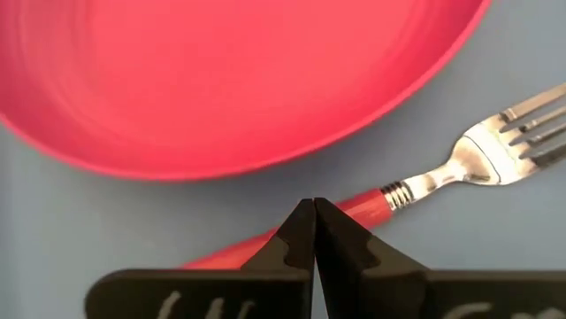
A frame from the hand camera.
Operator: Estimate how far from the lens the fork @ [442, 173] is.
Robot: 107 mm
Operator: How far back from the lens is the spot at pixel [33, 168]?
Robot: 127 mm
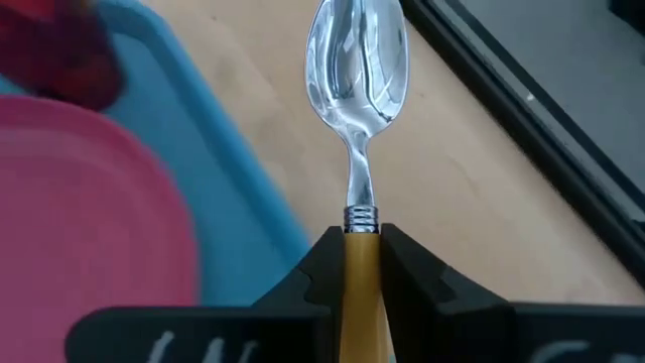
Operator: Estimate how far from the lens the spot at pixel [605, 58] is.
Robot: 1539 mm
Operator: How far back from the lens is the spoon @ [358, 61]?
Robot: 104 mm
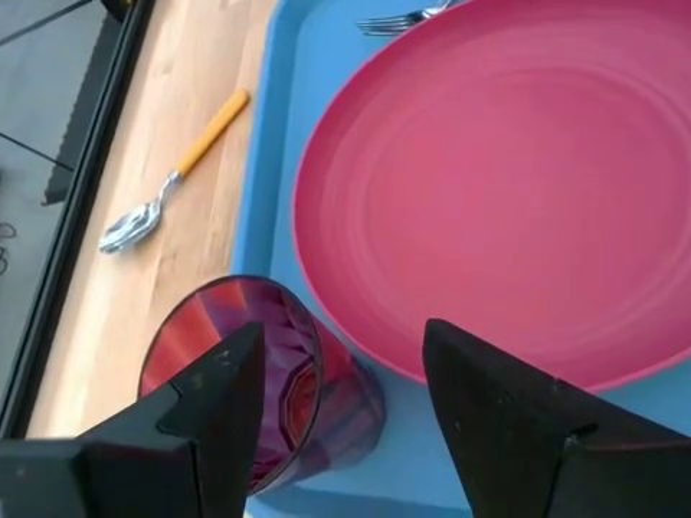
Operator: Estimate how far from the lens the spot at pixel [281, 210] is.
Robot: 350 mm
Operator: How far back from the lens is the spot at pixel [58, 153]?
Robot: 2205 mm
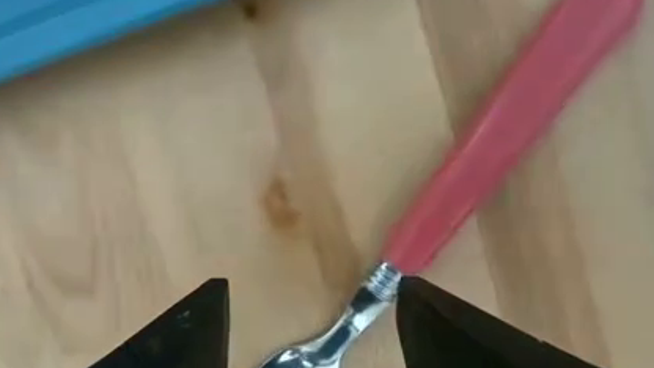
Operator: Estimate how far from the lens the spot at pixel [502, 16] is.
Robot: 158 mm
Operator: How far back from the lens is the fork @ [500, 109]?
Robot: 157 mm
